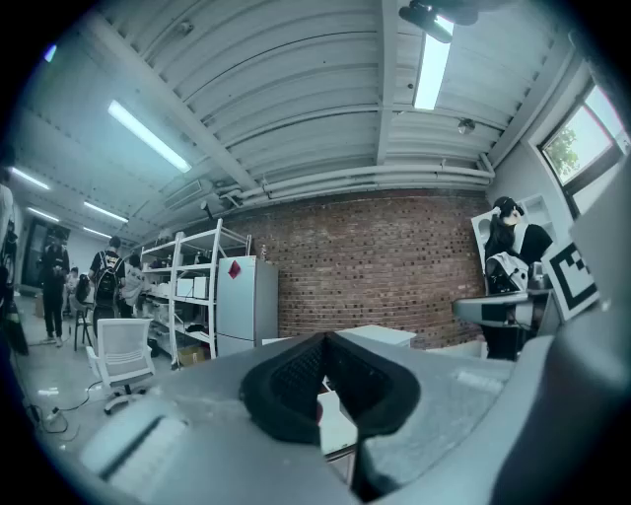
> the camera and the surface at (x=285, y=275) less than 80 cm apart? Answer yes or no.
No.
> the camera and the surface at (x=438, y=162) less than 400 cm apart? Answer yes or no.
Yes.
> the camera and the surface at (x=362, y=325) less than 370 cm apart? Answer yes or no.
Yes.
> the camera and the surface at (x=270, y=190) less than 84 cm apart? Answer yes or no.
No.
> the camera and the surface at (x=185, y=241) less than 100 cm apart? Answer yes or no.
No.
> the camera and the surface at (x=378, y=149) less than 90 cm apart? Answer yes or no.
No.
